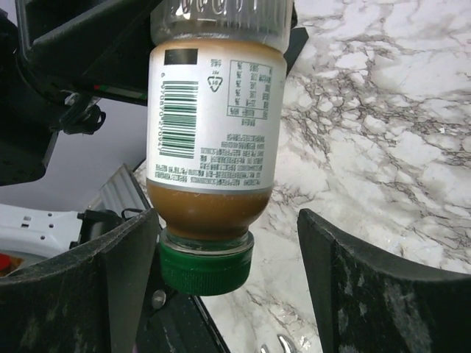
Query: Which side of the bottle at pixel (218, 65), left or right as the camera sees it, would you poke so that it slides closer to the marble?
Result: left
Query: Which way should a virtual pan shift the view, right or left, so that the marble drifts toward the centre?
Result: right
Query: A rope from the camera is just long enough to reach the marble. Would it reach the bottle at pixel (218, 65) too?
Result: yes
